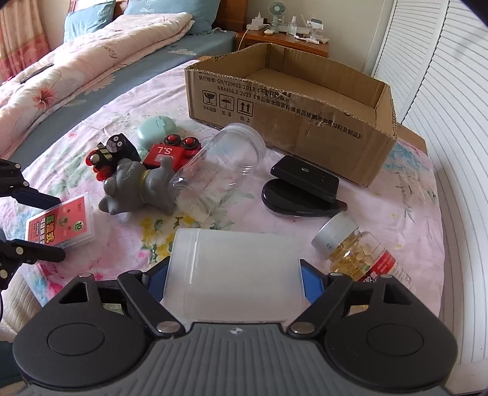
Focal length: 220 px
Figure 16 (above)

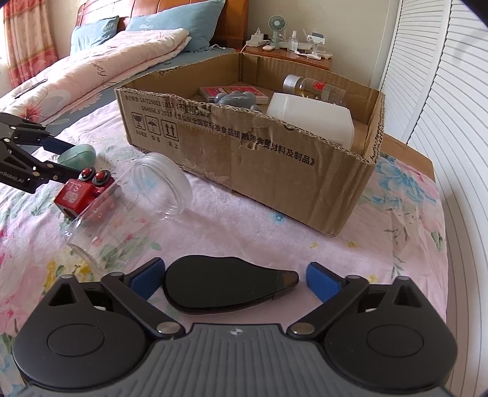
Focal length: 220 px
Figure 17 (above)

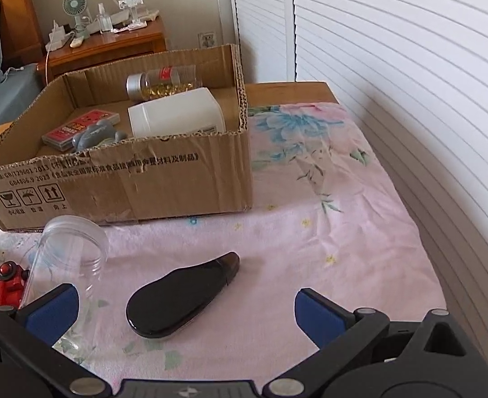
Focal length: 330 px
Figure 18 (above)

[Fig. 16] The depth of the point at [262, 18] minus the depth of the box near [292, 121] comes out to seventy-five centimetres.
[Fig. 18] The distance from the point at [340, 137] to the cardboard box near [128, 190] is twenty-three centimetres.
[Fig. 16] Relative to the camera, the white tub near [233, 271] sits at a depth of twelve centimetres.
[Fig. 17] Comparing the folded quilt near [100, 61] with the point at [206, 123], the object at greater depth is the folded quilt near [100, 61].
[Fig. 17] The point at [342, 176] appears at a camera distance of thirteen centimetres.
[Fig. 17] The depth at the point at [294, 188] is sixteen centimetres.
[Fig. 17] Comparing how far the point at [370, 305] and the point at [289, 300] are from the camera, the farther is the point at [289, 300].
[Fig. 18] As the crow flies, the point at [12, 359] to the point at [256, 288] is eighteen centimetres.
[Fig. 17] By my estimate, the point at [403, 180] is twenty-three centimetres from the camera.
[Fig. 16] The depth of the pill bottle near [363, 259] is fifteen centimetres.
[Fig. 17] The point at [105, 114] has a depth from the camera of thirty-two centimetres.
